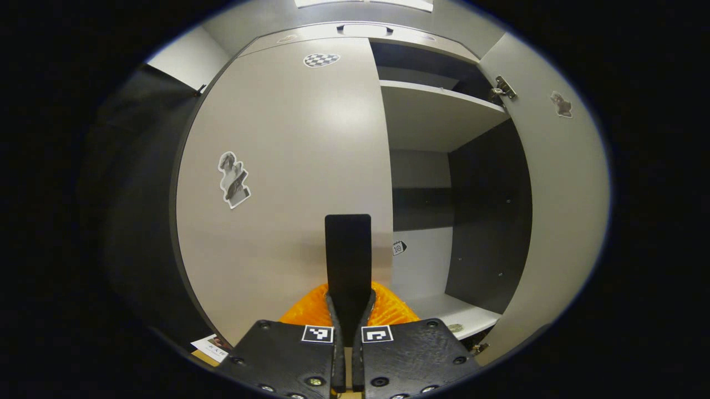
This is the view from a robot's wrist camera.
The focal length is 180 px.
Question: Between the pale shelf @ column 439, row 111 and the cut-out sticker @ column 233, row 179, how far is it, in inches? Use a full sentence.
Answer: Taking depth into account, the cut-out sticker @ column 233, row 179 and the pale shelf @ column 439, row 111 are 11.9 in apart.

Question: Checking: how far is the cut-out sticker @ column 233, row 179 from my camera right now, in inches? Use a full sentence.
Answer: From the viewpoint of this photo, the cut-out sticker @ column 233, row 179 is 5.6 in away.

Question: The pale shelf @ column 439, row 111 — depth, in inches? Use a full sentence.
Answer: Seen from the camera, the pale shelf @ column 439, row 111 lies at a depth of 9.0 in.

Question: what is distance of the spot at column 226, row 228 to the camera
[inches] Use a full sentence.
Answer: In this image, the depth of the spot at column 226, row 228 is roughly 5.4 in.

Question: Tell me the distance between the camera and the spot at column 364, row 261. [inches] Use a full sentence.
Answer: The image puts the spot at column 364, row 261 at a depth of 4.2 in.

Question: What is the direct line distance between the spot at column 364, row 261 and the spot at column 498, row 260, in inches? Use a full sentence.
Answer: Measured point to point, the spot at column 364, row 261 and the spot at column 498, row 260 are 12.8 in apart.

